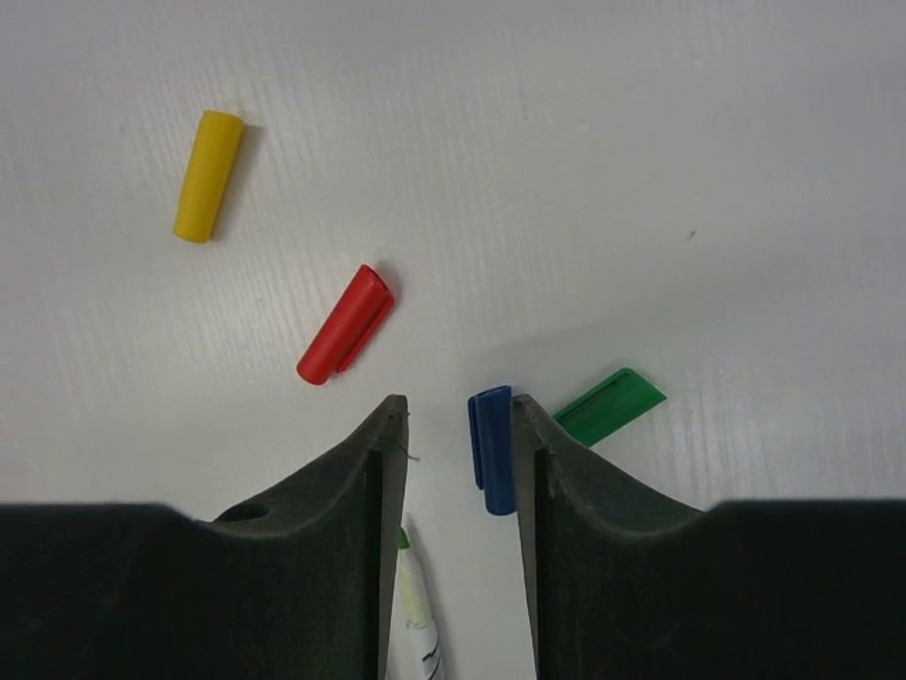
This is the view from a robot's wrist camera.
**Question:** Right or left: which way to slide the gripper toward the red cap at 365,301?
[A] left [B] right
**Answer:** [A] left

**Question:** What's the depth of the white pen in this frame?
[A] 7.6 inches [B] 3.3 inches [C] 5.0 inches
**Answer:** [A] 7.6 inches

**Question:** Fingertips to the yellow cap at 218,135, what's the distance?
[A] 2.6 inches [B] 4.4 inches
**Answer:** [B] 4.4 inches

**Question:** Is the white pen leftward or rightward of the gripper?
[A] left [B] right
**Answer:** [A] left

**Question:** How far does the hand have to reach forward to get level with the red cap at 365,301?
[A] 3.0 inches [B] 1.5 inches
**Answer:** [B] 1.5 inches

